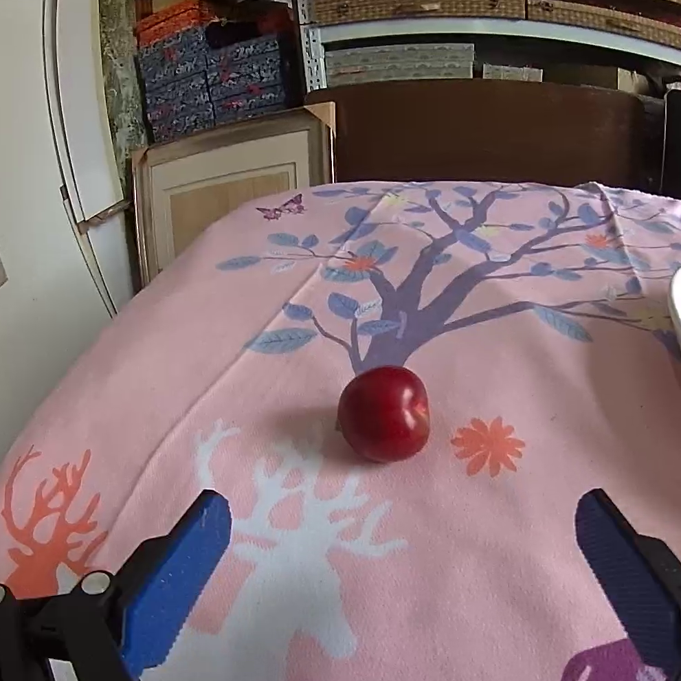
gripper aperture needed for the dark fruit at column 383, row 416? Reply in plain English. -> Around 38mm across.
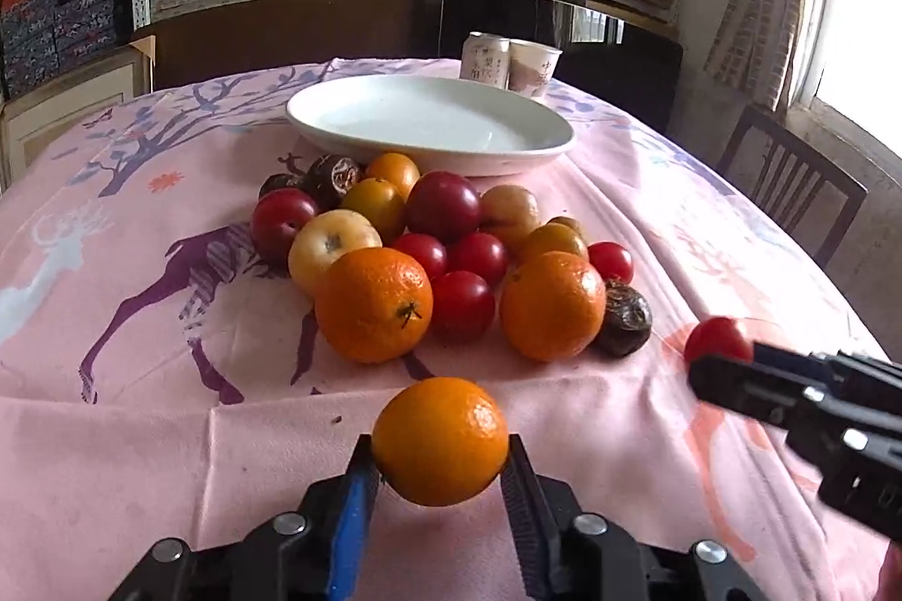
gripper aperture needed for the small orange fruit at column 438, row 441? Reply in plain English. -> Around 36mm across.
